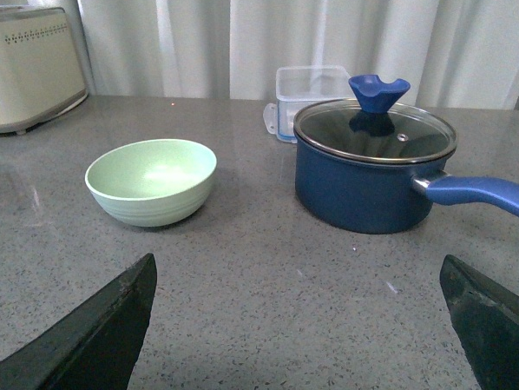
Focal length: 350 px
the green bowl at (x=151, y=181) distance from fingertips (mm): 350
forward reach from fingertips to the dark navy pot at (x=373, y=175) (mm): 199
the long blue handle at (x=484, y=195) forward separation from the jaw tips along the gripper's pointing direction (mm): 146
the dark navy pot at (x=373, y=175) horizontal offset from tool tip (mm): 91 to the right
the long blue handle at (x=484, y=195) sideways distance from gripper (mm): 159 to the right
